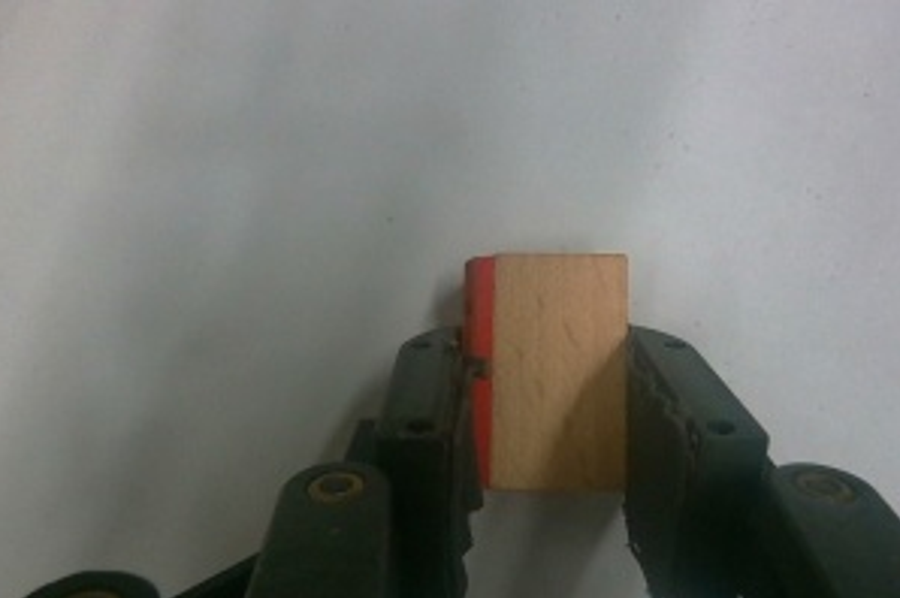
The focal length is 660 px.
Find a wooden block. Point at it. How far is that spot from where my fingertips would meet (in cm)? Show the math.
Where the fingertips would meet: pixel (536, 406), depth ≈ 11.4 cm
Wooden block: pixel (557, 354), depth ≈ 8.6 cm
Ahead = object depth − fingertip depth = 8.6 − 11.4 = -2.8 cm
Right of the fingertips ≈ 0.0 cm
Down from the fingertips ≈ -0.9 cm
Total distance = √(ahead² + right² + down²) = √((-2.8)² + 0.0² + (-0.9)²) = 2.9 cm
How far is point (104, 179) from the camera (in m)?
0.117
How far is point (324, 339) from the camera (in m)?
0.114
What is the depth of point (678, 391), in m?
0.076
